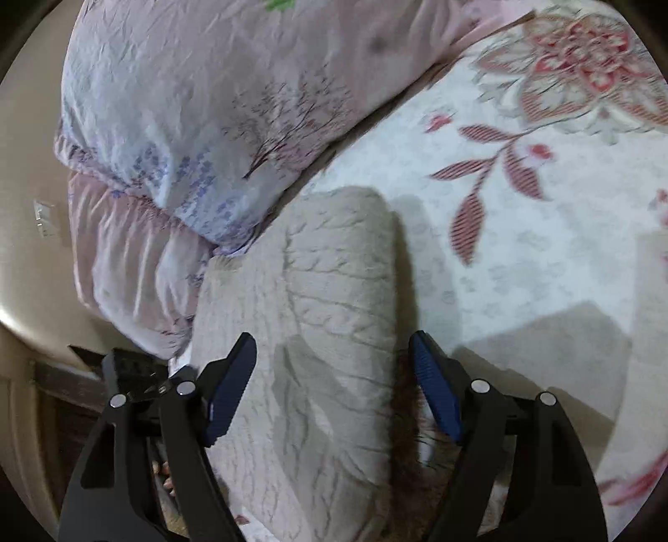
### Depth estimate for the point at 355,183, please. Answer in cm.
19.3 centimeters

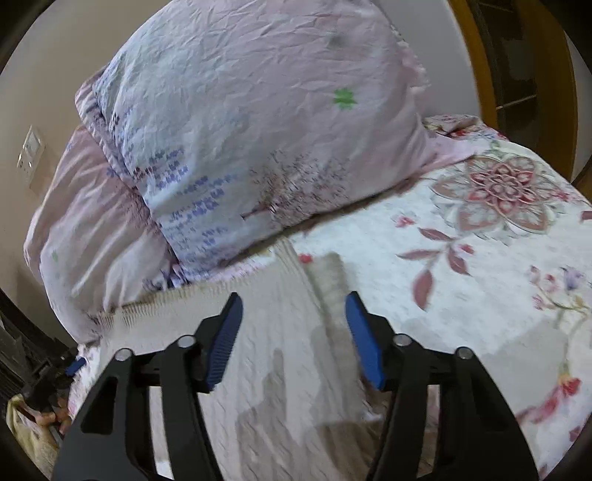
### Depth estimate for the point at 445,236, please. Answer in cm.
18.7 centimeters

